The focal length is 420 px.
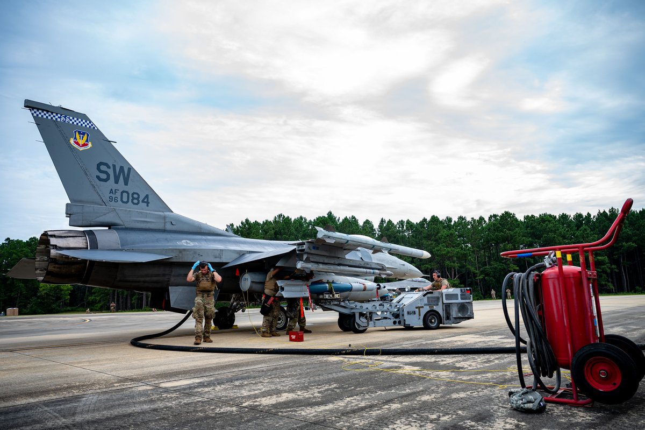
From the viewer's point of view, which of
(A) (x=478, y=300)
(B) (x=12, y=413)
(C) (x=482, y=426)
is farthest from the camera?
(A) (x=478, y=300)

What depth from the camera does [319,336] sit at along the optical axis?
11242 millimetres

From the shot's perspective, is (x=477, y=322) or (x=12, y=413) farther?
(x=477, y=322)

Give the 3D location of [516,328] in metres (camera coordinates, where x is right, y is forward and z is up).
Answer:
(1.87, 4.05, -1.09)

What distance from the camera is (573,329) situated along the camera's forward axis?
4090mm

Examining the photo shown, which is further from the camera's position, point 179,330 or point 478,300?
point 478,300

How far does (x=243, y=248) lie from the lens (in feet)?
44.9

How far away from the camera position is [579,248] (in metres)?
4.02

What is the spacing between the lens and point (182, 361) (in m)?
7.09

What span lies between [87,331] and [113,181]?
295 inches

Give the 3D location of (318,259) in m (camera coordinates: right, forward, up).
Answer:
(-0.13, 13.26, -1.39)

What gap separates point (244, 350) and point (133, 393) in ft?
10.3

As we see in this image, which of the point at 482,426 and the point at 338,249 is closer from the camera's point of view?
the point at 482,426

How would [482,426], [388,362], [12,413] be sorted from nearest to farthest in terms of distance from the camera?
[482,426] < [12,413] < [388,362]

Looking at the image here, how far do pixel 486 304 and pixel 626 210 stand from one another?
1200 inches

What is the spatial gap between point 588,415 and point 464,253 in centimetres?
6752

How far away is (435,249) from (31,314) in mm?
62216

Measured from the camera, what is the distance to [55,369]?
6.58m

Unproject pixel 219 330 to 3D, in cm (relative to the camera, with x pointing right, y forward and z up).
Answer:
(-351, 1423, -392)

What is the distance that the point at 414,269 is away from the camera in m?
18.0

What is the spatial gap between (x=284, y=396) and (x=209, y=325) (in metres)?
6.13

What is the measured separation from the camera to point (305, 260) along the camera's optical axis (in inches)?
507

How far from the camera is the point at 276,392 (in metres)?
4.66
